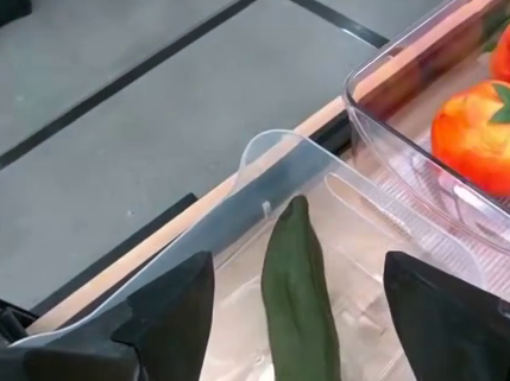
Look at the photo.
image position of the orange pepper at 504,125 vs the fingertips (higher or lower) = higher
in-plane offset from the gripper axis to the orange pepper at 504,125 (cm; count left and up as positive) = -12.9, 2.3
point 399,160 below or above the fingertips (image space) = above
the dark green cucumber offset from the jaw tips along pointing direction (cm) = 9.7
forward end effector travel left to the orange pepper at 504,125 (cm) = 12.7
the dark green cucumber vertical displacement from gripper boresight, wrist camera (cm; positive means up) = -6.1
